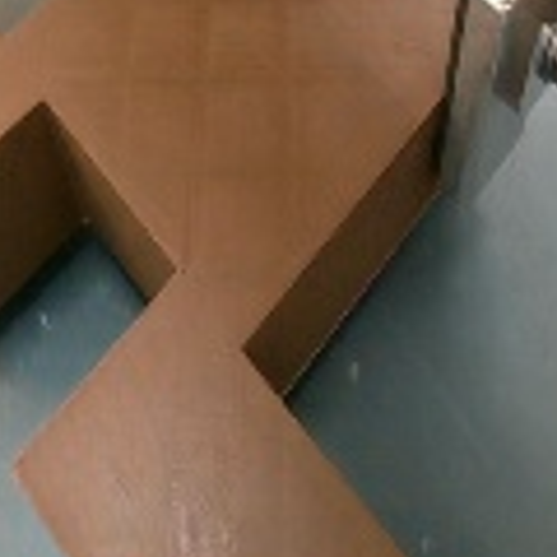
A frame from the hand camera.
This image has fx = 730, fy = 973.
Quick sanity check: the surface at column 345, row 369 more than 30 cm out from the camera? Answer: no
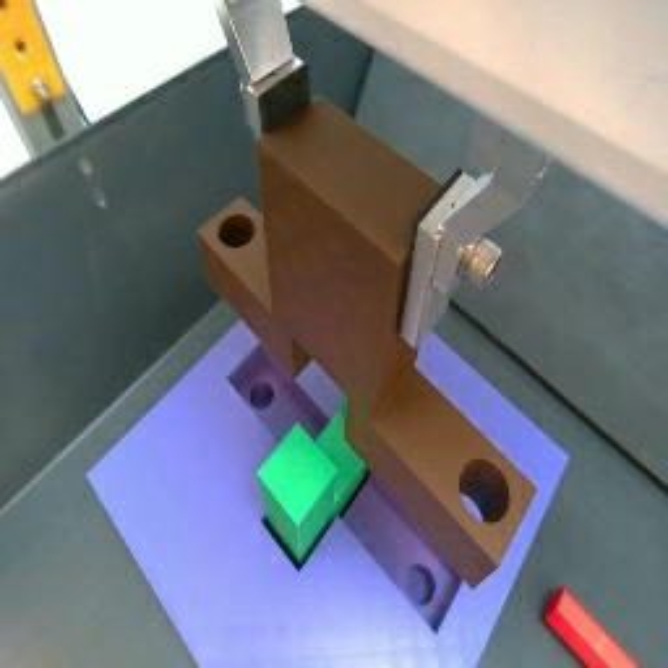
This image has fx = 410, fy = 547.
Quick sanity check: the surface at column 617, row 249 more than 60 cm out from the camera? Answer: no
